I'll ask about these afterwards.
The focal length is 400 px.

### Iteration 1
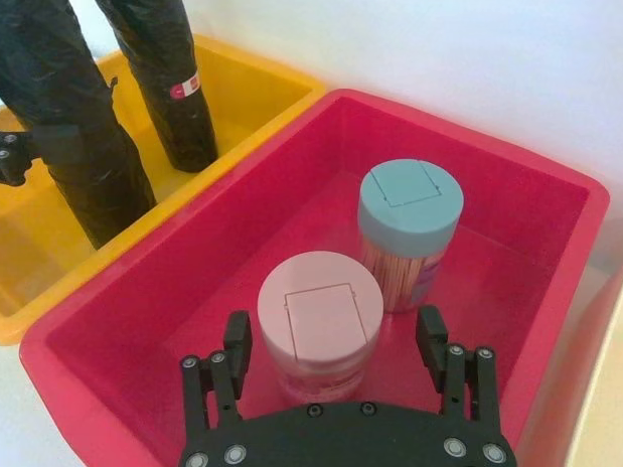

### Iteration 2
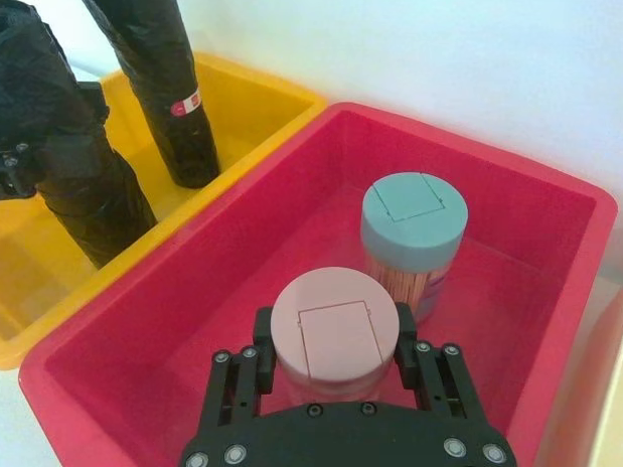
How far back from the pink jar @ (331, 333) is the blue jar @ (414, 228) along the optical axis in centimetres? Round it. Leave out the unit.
4
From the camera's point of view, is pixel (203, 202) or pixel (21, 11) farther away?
pixel (203, 202)
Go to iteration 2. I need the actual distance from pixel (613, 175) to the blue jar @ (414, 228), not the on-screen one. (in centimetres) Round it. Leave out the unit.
12
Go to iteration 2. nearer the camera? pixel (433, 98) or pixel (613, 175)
pixel (613, 175)
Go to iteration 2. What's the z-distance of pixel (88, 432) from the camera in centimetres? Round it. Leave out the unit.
14
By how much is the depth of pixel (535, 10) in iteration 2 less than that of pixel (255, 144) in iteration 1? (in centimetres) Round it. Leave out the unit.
6
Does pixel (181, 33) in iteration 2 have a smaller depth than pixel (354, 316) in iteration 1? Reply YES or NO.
NO.
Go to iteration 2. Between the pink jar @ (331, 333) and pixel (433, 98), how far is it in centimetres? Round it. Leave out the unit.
18
